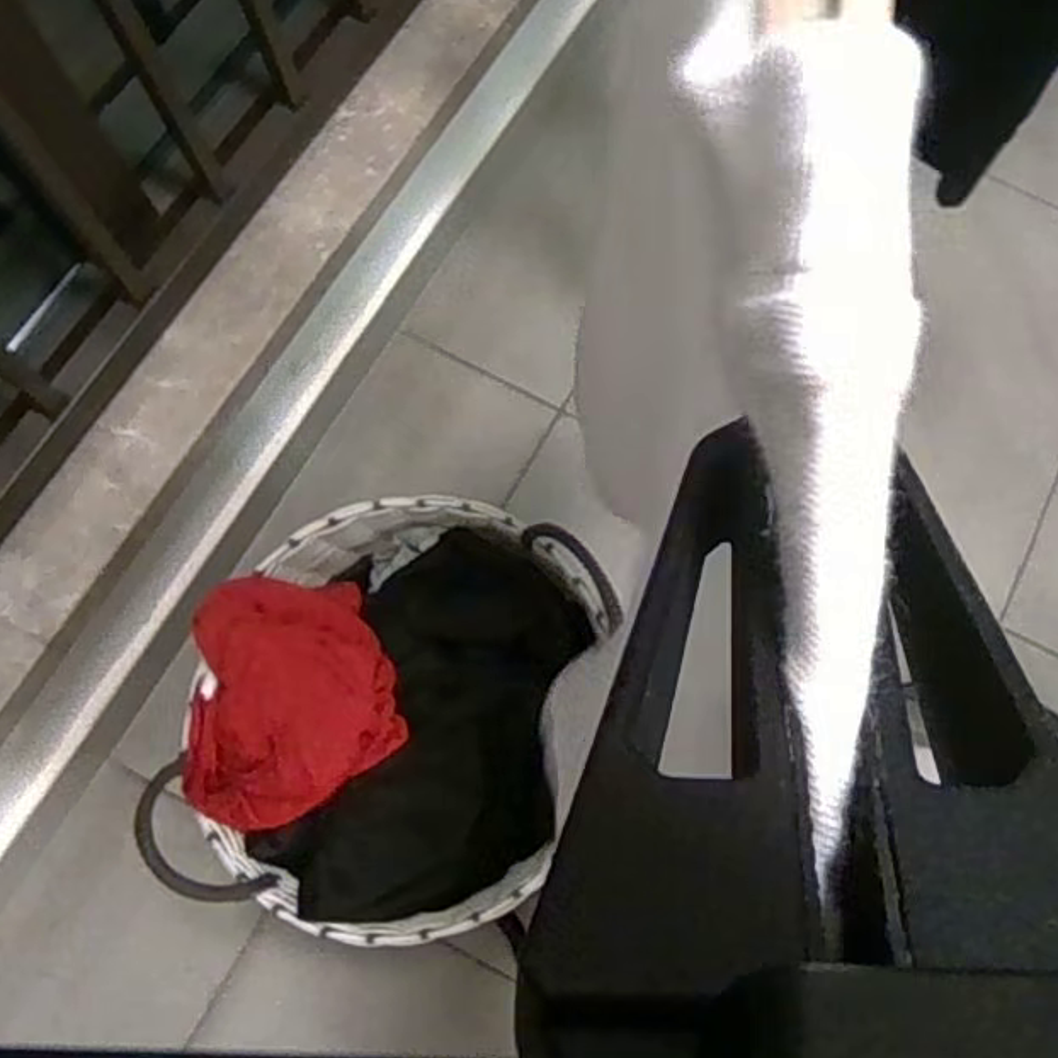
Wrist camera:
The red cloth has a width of 170 millimeters.
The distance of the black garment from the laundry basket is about 157 millimeters.
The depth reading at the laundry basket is 904 millimeters.
